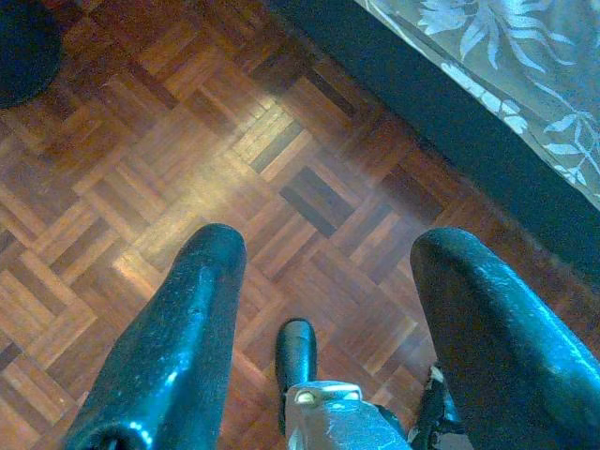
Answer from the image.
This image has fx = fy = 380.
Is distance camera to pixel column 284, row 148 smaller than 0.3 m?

no

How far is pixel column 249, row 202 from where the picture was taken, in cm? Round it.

69

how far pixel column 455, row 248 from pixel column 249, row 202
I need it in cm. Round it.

62

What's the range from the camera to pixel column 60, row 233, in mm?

654

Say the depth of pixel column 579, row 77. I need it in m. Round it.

0.42

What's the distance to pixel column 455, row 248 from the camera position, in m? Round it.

0.09

